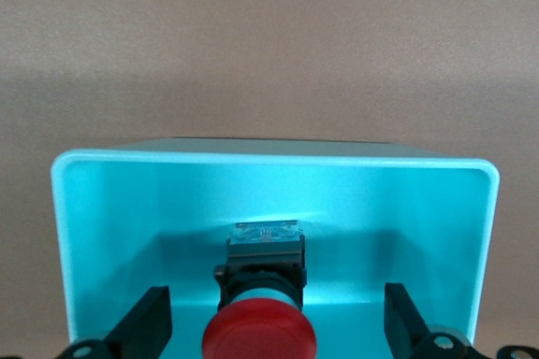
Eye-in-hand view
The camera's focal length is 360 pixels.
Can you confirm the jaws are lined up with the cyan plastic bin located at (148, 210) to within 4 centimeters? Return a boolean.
false
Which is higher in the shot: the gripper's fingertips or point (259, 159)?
point (259, 159)
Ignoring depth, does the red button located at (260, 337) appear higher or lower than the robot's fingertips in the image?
lower
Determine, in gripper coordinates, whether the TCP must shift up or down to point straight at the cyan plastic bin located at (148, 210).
up
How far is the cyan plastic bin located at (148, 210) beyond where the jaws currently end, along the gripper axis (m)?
approximately 0.022 meters
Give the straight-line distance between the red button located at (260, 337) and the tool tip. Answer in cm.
approximately 4.6 centimeters
